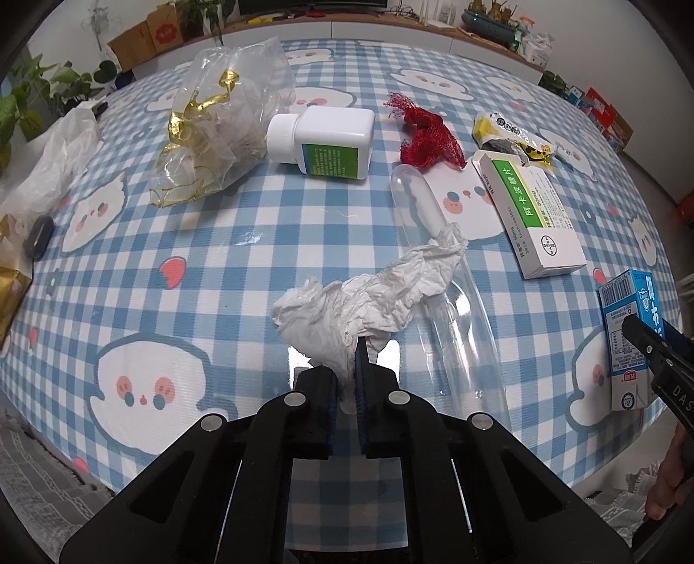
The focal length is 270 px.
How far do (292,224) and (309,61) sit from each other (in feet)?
0.927

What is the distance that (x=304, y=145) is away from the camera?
0.482 feet

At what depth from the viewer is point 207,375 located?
0.125 m

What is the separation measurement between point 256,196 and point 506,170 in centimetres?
18.4

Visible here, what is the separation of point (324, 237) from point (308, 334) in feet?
0.233

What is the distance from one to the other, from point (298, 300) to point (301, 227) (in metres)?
0.065

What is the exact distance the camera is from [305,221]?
16.2 centimetres

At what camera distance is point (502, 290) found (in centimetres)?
14.9

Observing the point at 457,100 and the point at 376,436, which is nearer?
the point at 376,436

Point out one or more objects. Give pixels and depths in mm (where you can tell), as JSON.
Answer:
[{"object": "white pill bottle", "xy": [325, 139], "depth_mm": 142}, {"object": "yellow wrapper", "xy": [512, 135], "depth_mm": 207}, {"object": "red net", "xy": [425, 139]}, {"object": "clear plastic tube", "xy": [464, 325]}, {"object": "blue checked tablecloth", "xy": [195, 243], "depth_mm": 155}, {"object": "crumpled white tissue", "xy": [382, 295], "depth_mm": 115}]

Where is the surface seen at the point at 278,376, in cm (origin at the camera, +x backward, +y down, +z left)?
(-12.8, 4.7, 3.4)

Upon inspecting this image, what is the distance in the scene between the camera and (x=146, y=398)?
0.116 meters

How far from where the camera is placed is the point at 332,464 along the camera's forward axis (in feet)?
0.367

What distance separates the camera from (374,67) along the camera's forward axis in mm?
257

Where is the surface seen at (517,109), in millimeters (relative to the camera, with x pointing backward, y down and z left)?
(-248, -239, -236)

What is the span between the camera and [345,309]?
4.46 inches

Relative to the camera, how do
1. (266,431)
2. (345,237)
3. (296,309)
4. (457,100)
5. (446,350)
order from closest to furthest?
(266,431) → (296,309) → (446,350) → (345,237) → (457,100)

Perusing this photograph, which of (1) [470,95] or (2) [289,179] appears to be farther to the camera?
(1) [470,95]
